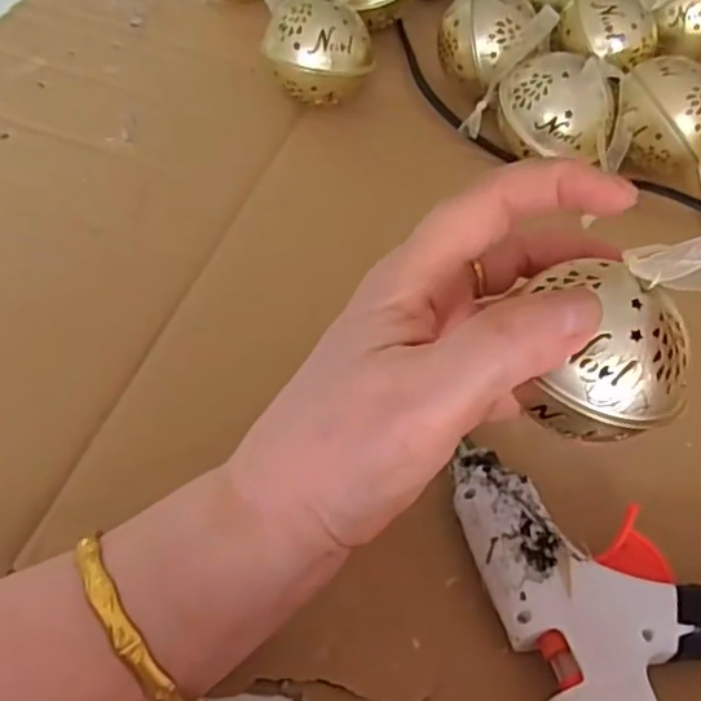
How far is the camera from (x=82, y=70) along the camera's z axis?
435mm

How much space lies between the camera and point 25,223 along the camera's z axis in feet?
1.209

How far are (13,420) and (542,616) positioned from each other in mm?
213

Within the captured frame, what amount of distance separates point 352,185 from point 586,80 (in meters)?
0.122

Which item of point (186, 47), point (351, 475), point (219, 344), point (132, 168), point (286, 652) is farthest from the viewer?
point (186, 47)

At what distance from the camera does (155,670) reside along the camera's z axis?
21.0 centimetres

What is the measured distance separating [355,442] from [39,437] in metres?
0.165

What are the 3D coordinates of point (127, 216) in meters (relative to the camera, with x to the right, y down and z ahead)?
(-0.106, -0.064, 0.375)

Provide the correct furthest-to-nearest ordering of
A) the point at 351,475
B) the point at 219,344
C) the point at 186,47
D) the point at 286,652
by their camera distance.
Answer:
1. the point at 186,47
2. the point at 219,344
3. the point at 286,652
4. the point at 351,475

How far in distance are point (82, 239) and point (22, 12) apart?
0.623ft

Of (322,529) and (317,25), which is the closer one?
(322,529)

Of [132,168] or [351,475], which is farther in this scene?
[132,168]

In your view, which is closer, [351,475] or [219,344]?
[351,475]

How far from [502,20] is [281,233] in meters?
0.155

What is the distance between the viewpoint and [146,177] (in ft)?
1.284

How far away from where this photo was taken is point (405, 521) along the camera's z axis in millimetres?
291

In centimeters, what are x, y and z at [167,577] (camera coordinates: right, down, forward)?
(-4.9, 6.0, 21.0)

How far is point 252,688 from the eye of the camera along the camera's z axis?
0.269 meters

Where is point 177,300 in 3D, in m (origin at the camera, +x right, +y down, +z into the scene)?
(-0.078, -0.022, 0.355)

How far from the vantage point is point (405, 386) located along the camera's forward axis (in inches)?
7.80

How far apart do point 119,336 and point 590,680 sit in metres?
0.226

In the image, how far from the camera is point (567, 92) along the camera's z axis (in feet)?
1.198

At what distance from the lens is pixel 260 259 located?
373 millimetres
